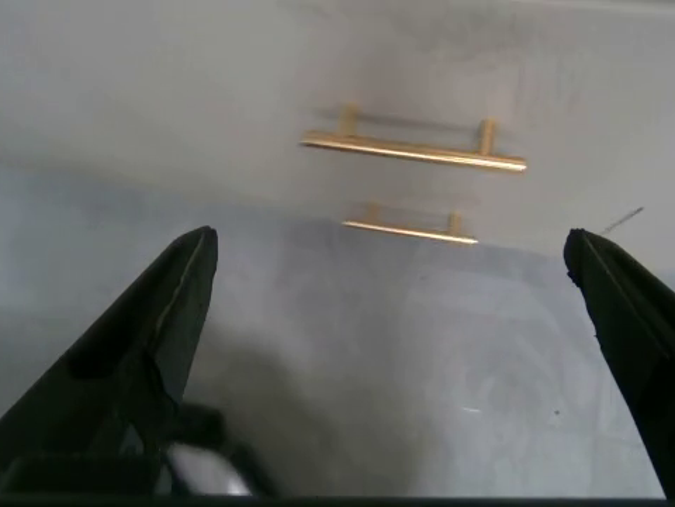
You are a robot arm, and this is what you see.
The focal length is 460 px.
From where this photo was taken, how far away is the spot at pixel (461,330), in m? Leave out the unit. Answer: 0.659
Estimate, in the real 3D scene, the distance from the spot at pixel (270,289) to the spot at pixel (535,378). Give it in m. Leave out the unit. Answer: 0.407
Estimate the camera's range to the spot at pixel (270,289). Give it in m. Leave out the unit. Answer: 0.714
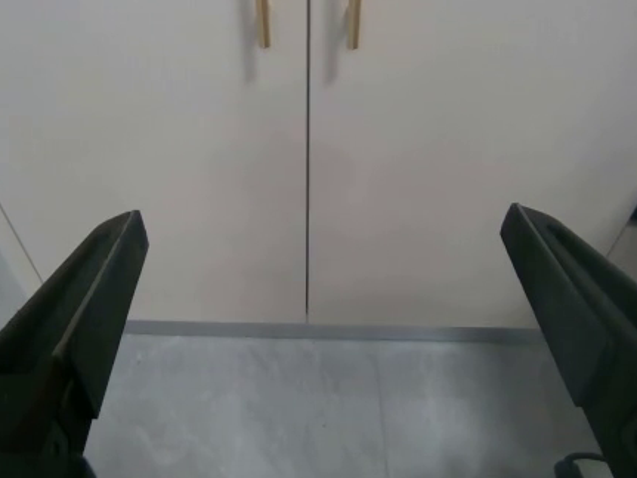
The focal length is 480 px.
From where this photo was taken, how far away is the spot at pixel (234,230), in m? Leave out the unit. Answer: 0.604
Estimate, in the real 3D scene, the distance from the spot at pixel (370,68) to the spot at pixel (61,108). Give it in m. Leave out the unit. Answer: 0.323
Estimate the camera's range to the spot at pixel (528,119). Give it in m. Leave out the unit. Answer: 0.497
